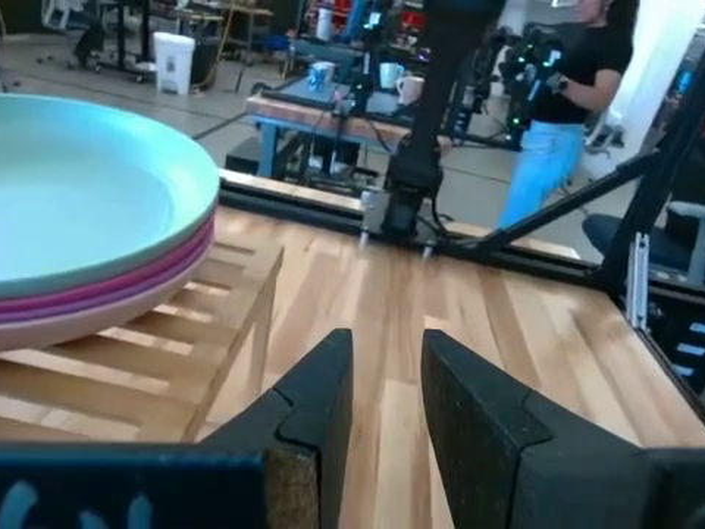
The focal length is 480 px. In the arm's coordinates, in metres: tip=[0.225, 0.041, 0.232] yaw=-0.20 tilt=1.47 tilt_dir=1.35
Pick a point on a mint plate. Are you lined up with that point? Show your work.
Mint plate: at (22, 177)
Spot straight below the gripper: below the image
Offset right in the image: about -0.204 m
Offset up in the image: about 0.191 m
Image right, in the arm's axes = (cos(yaw), sin(yaw)) = (cos(-0.20), sin(-0.20)) = (0.980, -0.199)
Image up, in the arm's axes = (-sin(yaw), cos(yaw)) = (0.199, 0.980)
Move = offset right * image right + offset up * image up = -0.204 * (0.980, -0.199) + 0.191 * (0.199, 0.980) = (-0.162, 0.228) m
Goal = tip + move = (0.225, 0.041) + (-0.162, 0.228) = (0.063, 0.269) m
Length of the move = sqrt((-0.162)^2 + 0.228^2) = 0.280 m
Lined up (within 0.02 m)? 0.280 >= 0.02, so no
